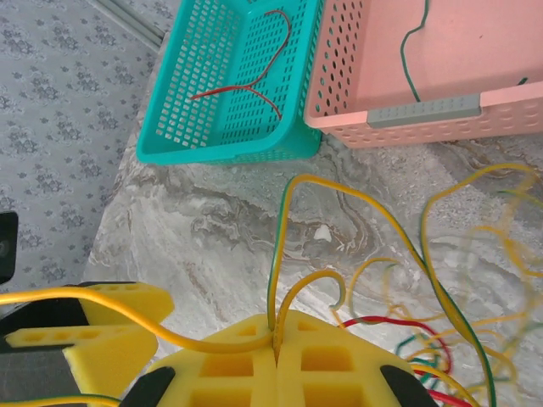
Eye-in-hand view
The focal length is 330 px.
distance from camera to the spot at pixel 298,75? Reply in plain English. I'd estimate 29.9cm.
Guess how far the spot at pixel 522,341 is from the lens. Reply in plain English. 23.5cm, roughly.
Can you estimate how far the spot at pixel 522,341 is from the spot at pixel 229,59? Reply in plain English. ~51.9cm
Determine the additional camera distance of the spot at pixel 286,35 over the spot at pixel 415,16. Reply in plain English. I'd say 12.6cm.
I need the actual distance from the spot at pixel 298,75 to the spot at pixel 415,16, not the on-screen one. Reply in plain English. Roughly 17.4cm.
How far away from the viewer does the spot at pixel 229,59 sit? Reply in plain English. Close to 54.2cm.
Measured from the camera, is the spot at pixel 321,369 farther than the spot at pixel 281,114? Yes or no? No
Can you measure the spot at pixel 286,35 to the spot at pixel 321,369? Reply in plain English. Estimated: 50.5cm.
